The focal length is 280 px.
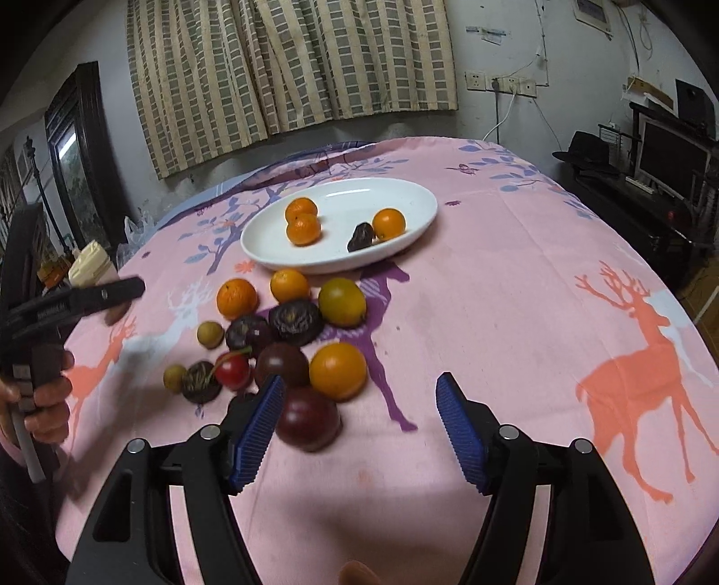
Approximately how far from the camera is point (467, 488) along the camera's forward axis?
4.73 inches

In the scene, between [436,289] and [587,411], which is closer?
[587,411]

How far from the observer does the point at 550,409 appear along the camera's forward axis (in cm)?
13.9

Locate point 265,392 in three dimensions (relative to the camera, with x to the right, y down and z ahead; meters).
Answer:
(-0.035, 0.032, 0.095)

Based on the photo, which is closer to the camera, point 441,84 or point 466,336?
point 466,336

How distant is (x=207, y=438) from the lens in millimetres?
67

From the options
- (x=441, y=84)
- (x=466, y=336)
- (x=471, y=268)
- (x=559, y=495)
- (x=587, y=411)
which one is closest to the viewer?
(x=559, y=495)

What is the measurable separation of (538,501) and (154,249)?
70.6 cm

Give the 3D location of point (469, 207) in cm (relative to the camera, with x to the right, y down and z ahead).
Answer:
(15.2, -13.9, 34.9)

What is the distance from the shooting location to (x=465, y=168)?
0.493 meters

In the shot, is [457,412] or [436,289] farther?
[436,289]

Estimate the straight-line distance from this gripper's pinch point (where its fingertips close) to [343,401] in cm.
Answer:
5.9

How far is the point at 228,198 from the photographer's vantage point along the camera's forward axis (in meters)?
0.571

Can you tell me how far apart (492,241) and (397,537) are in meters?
0.290

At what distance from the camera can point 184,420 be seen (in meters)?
0.179

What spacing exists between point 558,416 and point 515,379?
0.137 feet

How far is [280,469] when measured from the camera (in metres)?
0.147

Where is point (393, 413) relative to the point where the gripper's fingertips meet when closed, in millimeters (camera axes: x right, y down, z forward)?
(20, 32, 37)

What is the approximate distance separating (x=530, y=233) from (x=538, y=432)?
0.241 metres

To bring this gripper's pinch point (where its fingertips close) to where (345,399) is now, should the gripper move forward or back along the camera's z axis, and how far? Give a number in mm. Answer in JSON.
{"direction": "forward", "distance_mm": 52}

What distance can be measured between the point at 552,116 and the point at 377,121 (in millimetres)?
830

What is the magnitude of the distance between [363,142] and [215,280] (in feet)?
1.661

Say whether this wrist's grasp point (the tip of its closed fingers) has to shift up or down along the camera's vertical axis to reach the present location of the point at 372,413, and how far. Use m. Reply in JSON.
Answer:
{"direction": "down", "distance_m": 0.033}

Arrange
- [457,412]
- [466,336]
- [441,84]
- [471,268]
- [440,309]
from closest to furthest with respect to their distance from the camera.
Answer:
[457,412] → [466,336] → [440,309] → [471,268] → [441,84]

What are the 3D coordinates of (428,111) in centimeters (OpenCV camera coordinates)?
(27.9, -81.3, 92.4)

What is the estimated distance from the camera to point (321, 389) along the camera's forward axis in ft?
0.551

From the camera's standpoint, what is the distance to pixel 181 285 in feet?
1.108
